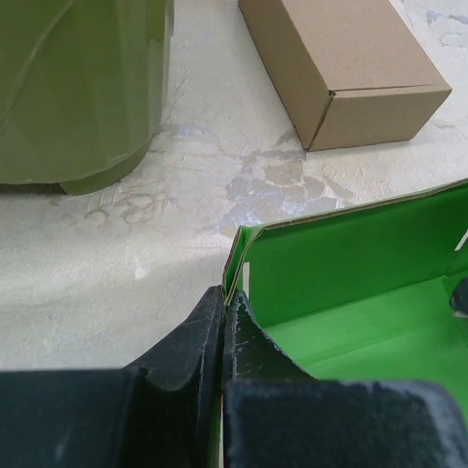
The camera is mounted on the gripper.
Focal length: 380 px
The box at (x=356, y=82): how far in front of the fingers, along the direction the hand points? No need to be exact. 6 inches
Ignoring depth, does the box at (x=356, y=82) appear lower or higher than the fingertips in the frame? higher
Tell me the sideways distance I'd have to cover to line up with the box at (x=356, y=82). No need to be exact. 3 inches right
